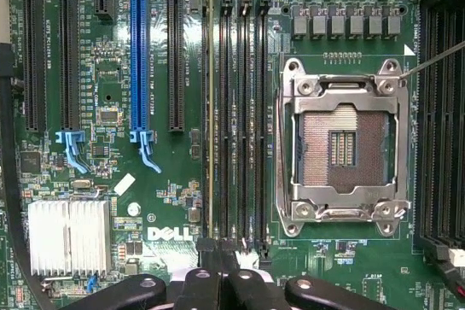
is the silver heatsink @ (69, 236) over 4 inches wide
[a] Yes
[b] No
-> b
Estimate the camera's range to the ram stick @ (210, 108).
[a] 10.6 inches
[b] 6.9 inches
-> b
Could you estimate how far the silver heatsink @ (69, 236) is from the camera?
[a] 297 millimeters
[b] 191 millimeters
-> b
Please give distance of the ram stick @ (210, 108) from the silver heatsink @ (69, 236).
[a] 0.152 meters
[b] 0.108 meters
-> b
